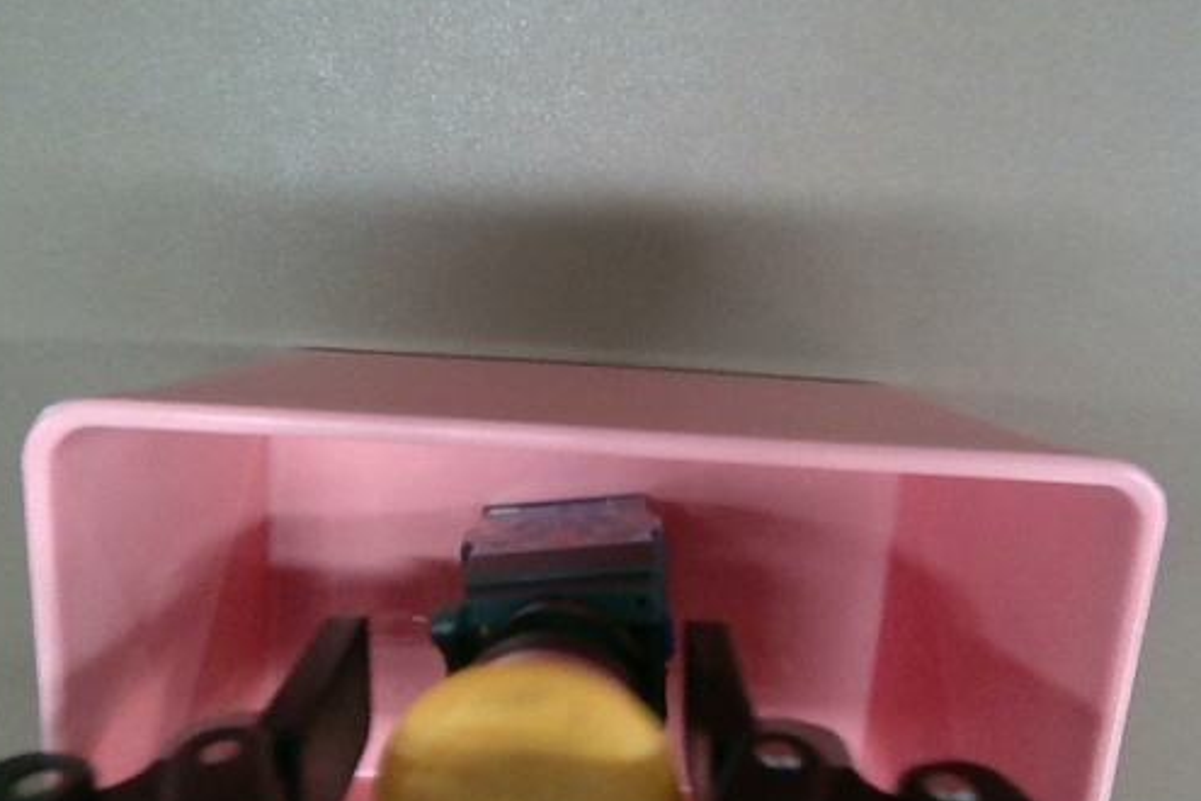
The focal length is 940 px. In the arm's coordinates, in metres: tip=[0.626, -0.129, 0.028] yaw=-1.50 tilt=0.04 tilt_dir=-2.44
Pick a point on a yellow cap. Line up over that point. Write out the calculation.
Yellow cap: at (530, 782)
Going straight down, the gripper lands at: (531, 673)
Offset right in the picture ≈ 0.002 m
Offset up in the picture ≈ 0.014 m, after correcting for the viewing angle (in raw pixels, the point is below the landing spot)
Picture right, in the arm's axes = (cos(yaw), sin(yaw)) = (cos(-1.50), sin(-1.50)) = (0.071, -0.997)
Picture up, in the arm's axes = (-sin(yaw), cos(yaw)) = (0.997, 0.071)
Move = offset right · picture right + offset up · picture up = 0.002 · (0.071, -0.997) + 0.014 · (0.997, 0.071) = (0.014, -0.001) m
Goal = tip + move = (0.626, -0.129) + (0.014, -0.001) = (0.640, -0.130) m
Length of the move = √(0.014² + (-0.001)²) = 0.014 m
Lined up already (within 0.02 m)? 0.014 < 0.02, so yes
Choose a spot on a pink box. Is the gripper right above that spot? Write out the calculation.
Pink box: at (930, 581)
Going straight down, the gripper lands at: (531, 673)
Offset right in the picture ≈ 0.076 m
Offset up in the picture ≈ 0.009 m
Picture right, in the arm's axes = (cos(yaw), sin(yaw)) = (cos(-1.50), sin(-1.50)) = (0.071, -0.997)
Picture up, in the arm's axes = (-sin(yaw), cos(yaw)) = (0.997, 0.071)
Move = offset right · picture right + offset up · picture up = 0.076 · (0.071, -0.997) + 0.009 · (0.997, 0.071) = (0.014, -0.075) m
Goal = tip + move = (0.626, -0.129) + (0.014, -0.075) = (0.640, -0.204) m
Length of the move = √(0.014² + (-0.075)²) = 0.076 m
Lined up (within 0.02 m)? 0.076 ≥ 0.02, so no
